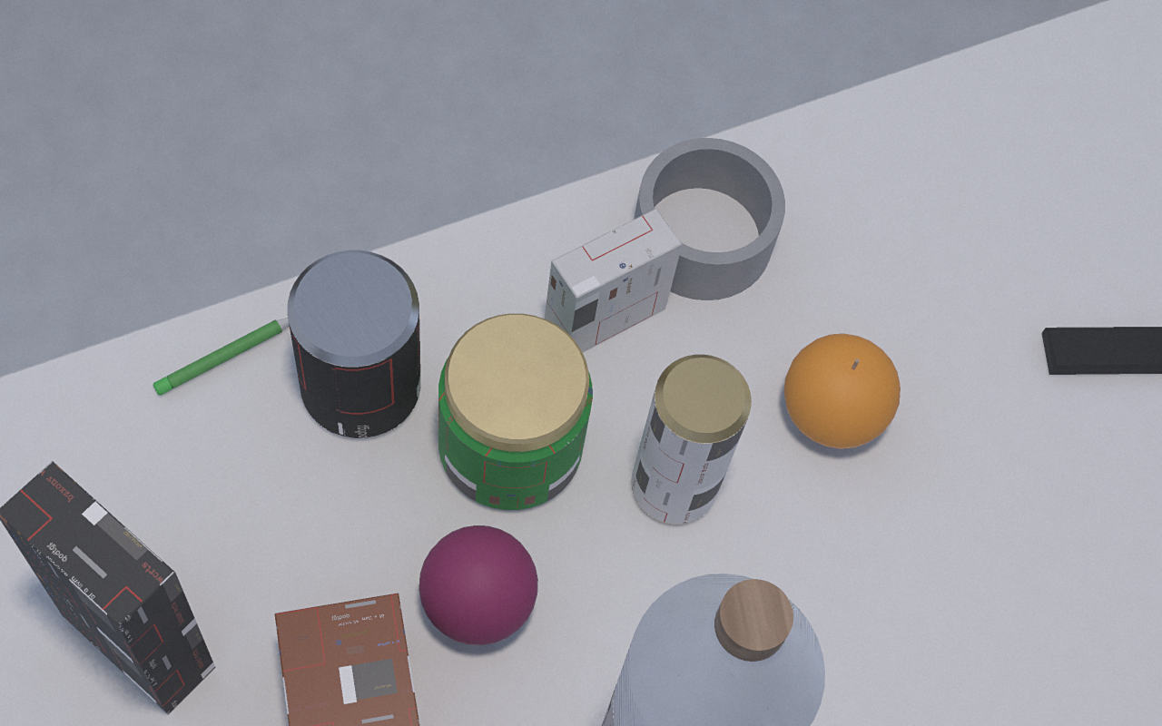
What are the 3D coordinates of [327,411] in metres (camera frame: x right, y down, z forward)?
(-0.150, 0.029, 1.020)

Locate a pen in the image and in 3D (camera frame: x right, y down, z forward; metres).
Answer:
(220,356), at (-0.222, -0.004, 1.058)

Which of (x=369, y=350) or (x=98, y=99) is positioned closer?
(x=369, y=350)

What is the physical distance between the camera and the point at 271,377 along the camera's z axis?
106.4cm

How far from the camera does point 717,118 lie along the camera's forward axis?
205.6 centimetres

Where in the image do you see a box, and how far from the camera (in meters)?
(614,280), 1.017 meters

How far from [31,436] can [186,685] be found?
0.191m

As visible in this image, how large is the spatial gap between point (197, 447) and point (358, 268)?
162 mm

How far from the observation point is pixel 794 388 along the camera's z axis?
1.037 metres

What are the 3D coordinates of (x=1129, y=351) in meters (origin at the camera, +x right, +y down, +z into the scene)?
(0.352, -0.007, 1.104)

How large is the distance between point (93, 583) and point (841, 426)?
17.41 inches

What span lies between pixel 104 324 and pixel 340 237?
10.87 inches

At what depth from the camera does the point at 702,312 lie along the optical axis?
3.630ft

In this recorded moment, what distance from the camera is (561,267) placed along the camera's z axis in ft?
3.331

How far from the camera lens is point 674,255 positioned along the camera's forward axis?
3.400 ft

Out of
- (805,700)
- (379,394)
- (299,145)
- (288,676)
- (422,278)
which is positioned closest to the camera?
(805,700)

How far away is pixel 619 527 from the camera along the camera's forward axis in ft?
3.407

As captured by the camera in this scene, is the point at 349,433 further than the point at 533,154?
No

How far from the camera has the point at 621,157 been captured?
2022 millimetres
